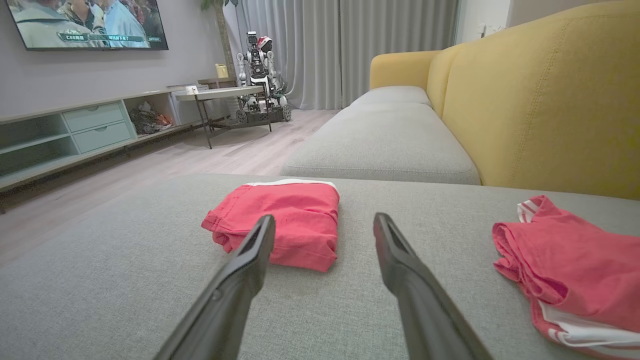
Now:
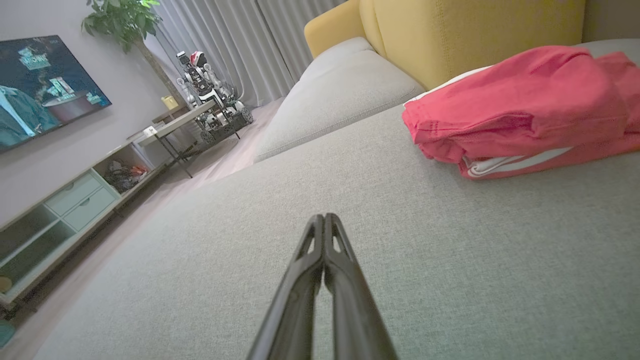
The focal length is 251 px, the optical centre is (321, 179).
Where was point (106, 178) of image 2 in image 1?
[131, 115]
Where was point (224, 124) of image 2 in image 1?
[262, 111]
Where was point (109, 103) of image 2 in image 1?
[166, 47]
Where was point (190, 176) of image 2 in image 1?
[210, 146]
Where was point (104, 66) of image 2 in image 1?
[178, 14]
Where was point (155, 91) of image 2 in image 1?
[213, 56]
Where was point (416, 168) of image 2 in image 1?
[480, 290]
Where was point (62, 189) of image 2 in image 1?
[88, 107]
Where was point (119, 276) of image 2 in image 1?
[100, 241]
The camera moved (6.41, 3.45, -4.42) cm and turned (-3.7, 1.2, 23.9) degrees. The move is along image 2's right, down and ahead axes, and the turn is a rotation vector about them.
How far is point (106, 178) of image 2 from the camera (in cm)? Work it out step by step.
Match in image 1: (131, 115)
Lens distortion: small
With the camera's turn undone = (131, 115) rotated by (3.7, -1.2, -23.9) degrees = (108, 183)
Shift in y = 183 - 178 = 5 px, too small to triangulate
Estimated depth: about 223.1 cm
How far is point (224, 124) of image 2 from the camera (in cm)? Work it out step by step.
Match in image 1: (262, 111)
Lens distortion: small
With the camera's turn undone = (262, 111) rotated by (3.7, -1.2, -23.9) degrees = (229, 125)
Shift in x = 229 - 224 = 5 px, too small to triangulate
Estimated depth: about 305.6 cm
